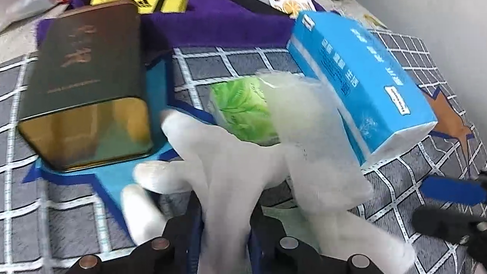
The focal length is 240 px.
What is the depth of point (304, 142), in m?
0.14
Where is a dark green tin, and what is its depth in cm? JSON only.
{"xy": [87, 78], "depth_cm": 10.8}
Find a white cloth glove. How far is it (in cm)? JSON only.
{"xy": [227, 171], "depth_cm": 10.4}
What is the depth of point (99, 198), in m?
0.13
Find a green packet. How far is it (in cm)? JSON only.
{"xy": [246, 109], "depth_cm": 16.1}
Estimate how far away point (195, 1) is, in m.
0.29
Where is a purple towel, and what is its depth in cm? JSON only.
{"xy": [211, 21], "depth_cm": 20.6}
